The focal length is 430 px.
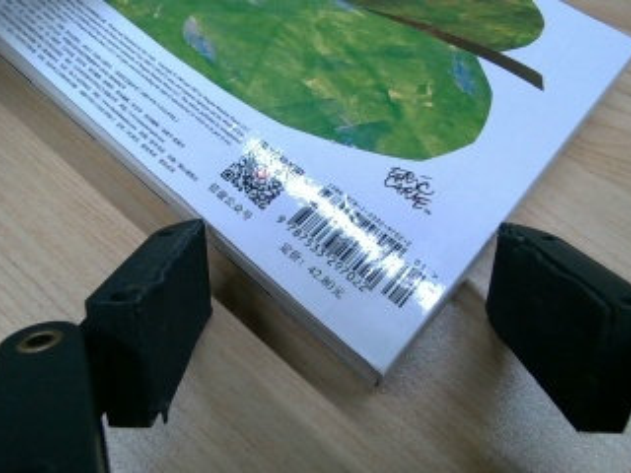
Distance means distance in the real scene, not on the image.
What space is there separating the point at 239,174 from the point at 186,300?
0.097 feet

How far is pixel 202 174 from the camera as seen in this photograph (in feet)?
0.300

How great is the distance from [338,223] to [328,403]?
40 mm

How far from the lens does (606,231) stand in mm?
115

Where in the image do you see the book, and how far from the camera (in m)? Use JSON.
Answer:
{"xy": [359, 245], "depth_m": 0.083}

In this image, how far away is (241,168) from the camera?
0.301 feet

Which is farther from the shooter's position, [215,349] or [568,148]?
[568,148]

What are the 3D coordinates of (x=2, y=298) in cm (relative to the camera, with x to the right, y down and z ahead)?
(-7.6, 1.5, 10.4)

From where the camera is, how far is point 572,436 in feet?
0.299

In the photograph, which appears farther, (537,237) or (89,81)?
(89,81)

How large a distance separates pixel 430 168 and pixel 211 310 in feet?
0.195

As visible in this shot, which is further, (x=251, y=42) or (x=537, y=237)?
(x=251, y=42)

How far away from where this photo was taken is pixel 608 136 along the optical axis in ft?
0.429

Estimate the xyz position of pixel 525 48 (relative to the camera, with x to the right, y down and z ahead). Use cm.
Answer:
(5.5, -4.9, 11.2)

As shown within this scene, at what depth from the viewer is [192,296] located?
0.079 metres

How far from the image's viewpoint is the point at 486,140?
0.096 meters

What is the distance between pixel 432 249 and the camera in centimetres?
8.3

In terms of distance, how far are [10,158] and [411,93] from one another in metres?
0.115
